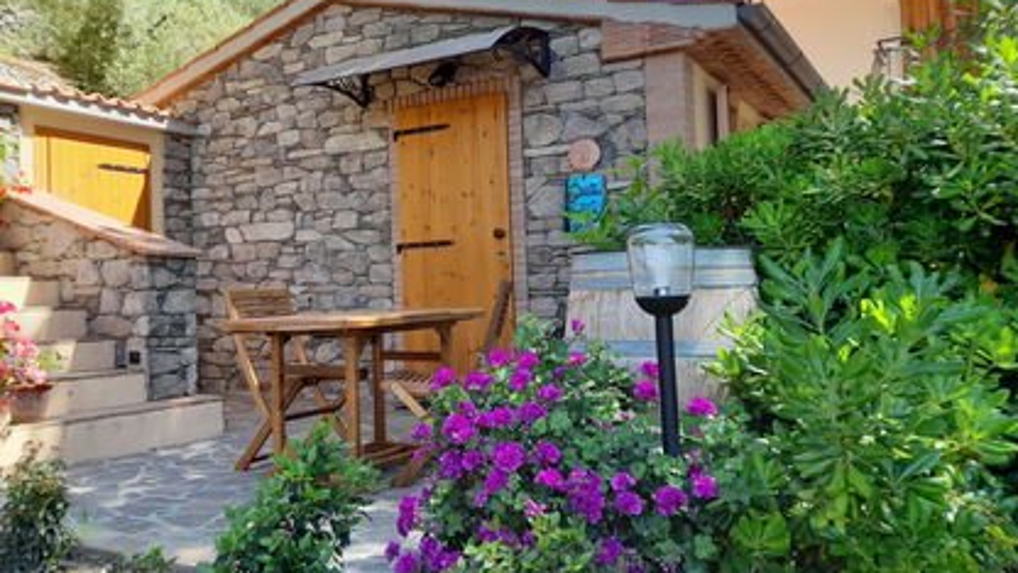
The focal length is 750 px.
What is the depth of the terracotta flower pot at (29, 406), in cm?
403.5
